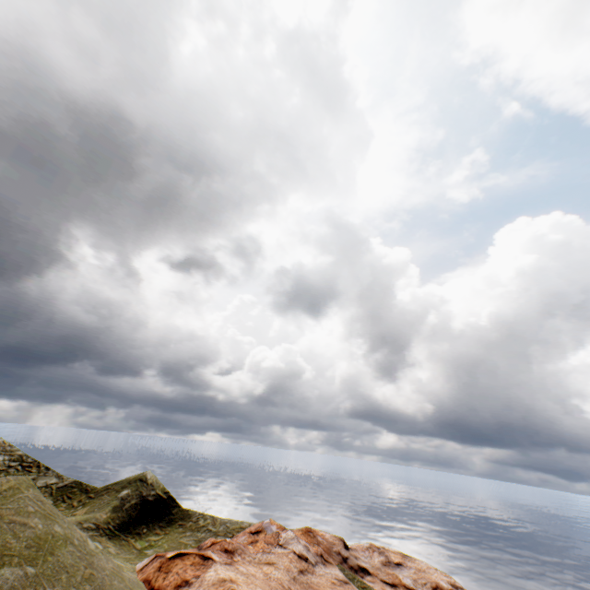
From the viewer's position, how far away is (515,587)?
63000 mm

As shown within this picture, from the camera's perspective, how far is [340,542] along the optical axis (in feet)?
99.7

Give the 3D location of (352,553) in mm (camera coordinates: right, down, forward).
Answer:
(5984, 26858, 30641)

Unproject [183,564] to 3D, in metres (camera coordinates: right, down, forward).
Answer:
(-6.64, 16.12, 17.64)

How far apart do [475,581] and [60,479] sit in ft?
270

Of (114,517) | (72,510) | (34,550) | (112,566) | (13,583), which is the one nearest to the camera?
(13,583)

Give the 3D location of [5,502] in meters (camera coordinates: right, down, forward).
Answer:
(-13.01, 9.33, 13.24)

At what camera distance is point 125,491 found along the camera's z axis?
1177 inches

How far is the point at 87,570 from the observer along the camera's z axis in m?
13.3

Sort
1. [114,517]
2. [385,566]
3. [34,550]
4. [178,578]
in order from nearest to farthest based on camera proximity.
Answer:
[34,550]
[178,578]
[114,517]
[385,566]

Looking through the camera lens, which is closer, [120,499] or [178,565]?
[178,565]

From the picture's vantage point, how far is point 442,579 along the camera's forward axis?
32.9m

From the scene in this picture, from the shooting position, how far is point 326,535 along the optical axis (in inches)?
1199

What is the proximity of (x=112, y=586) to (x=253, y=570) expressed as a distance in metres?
8.96

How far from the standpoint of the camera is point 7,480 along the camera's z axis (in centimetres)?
1435

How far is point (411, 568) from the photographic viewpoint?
33469 mm

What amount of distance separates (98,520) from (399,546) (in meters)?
82.9

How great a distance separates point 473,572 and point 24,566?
93.2 metres

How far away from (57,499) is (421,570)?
40.5 meters

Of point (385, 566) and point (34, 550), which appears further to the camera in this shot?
point (385, 566)

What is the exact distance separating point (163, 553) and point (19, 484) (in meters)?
10.7

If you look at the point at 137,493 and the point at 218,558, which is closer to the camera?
the point at 218,558

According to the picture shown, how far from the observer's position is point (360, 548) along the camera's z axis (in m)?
32.9
